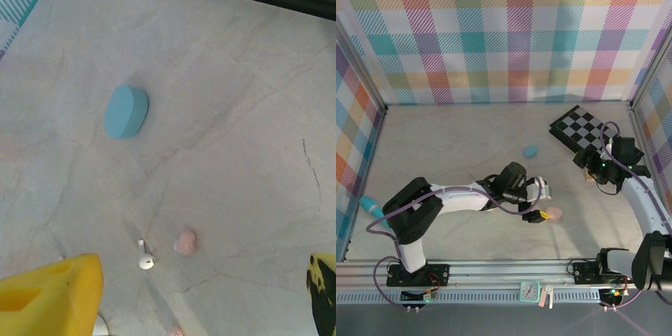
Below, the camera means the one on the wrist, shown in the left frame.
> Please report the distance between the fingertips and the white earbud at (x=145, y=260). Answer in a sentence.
Right now, the white earbud at (x=145, y=260) is 0.233 metres from the gripper tips.
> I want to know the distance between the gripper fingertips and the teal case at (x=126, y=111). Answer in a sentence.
The separation between the fingertips and the teal case at (x=126, y=111) measures 0.234 metres.
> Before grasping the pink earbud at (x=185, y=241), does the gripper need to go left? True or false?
true
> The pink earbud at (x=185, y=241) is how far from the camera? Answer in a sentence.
From the lens, the pink earbud at (x=185, y=241) is about 0.270 metres away.
